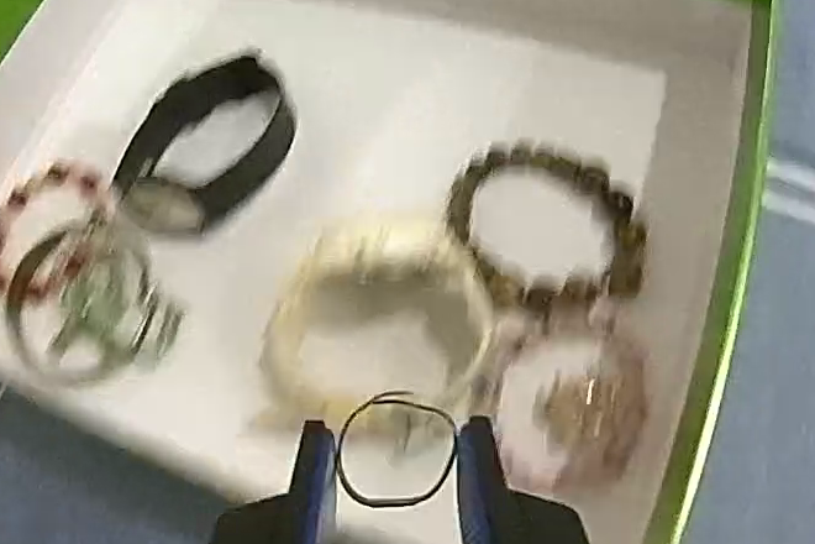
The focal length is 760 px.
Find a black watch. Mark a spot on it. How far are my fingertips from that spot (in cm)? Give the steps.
Where the fingertips would meet: pixel (407, 462), depth ≈ 12.9 cm
Black watch: pixel (169, 207), depth ≈ 25.3 cm
Forward = object depth - fingertip depth = 25.3 - 12.9 = 12.4 cm
Right of the fingertips ≈ -8.1 cm
Down from the fingertips ≈ -5.2 cm
Total distance = √(forward² + right² + down²) = √(12.4² + (-8.1)² + (-5.2)²) = 15.7 cm
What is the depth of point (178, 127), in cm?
28.5
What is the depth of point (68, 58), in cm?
31.0
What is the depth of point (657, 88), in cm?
26.9
